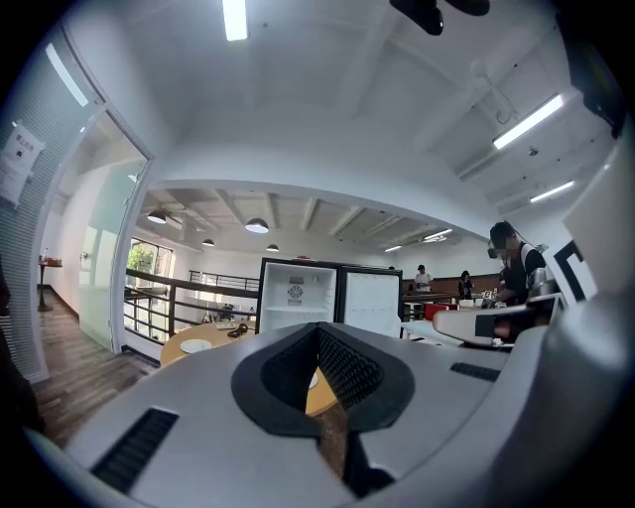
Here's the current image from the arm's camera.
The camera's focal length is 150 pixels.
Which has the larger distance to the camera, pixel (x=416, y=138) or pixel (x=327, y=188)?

pixel (x=416, y=138)

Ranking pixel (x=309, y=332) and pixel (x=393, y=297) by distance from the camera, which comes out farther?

pixel (x=393, y=297)

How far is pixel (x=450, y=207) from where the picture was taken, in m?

2.07

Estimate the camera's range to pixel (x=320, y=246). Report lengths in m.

6.00

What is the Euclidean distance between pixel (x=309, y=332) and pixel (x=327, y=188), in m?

1.73

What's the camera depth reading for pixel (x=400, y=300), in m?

0.78

